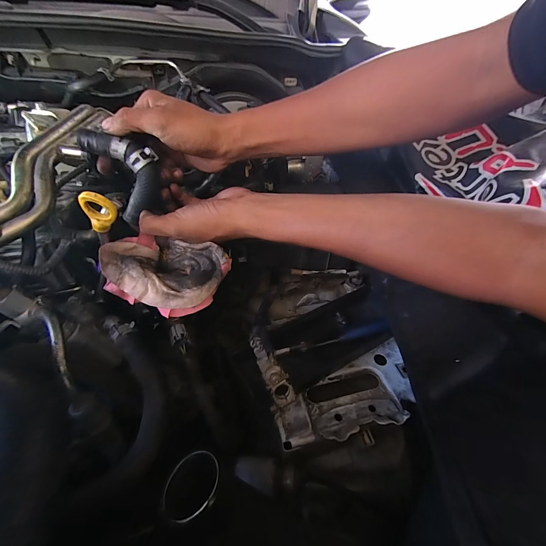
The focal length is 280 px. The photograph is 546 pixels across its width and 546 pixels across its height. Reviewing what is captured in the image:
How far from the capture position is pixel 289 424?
36.5cm

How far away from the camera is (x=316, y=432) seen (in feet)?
1.181

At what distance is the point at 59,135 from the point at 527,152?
0.559 m

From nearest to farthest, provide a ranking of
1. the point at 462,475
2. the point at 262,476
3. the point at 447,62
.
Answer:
the point at 462,475 < the point at 447,62 < the point at 262,476

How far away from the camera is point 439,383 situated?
0.259 m

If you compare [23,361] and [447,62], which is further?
[447,62]

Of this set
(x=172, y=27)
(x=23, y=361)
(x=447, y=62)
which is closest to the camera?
(x=23, y=361)

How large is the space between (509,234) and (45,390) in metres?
0.389

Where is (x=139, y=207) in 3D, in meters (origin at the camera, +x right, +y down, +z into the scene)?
(-0.156, -0.076, 0.331)

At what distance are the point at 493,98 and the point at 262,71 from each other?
1.697 ft

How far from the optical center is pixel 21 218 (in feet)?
0.899

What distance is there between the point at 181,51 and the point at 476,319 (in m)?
0.679

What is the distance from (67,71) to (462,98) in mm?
681

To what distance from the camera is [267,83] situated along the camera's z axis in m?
0.659

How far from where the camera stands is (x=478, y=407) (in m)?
0.216

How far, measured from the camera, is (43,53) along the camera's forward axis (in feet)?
1.722

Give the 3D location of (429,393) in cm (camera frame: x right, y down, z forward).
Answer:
(14.1, 10.9, 25.4)

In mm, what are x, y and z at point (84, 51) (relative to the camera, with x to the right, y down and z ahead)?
(-350, -411, 525)

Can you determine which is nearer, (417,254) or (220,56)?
(417,254)

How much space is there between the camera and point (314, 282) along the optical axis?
1.625 ft

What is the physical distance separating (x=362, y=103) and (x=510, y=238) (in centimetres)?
18.2

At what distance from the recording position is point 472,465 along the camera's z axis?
183 millimetres
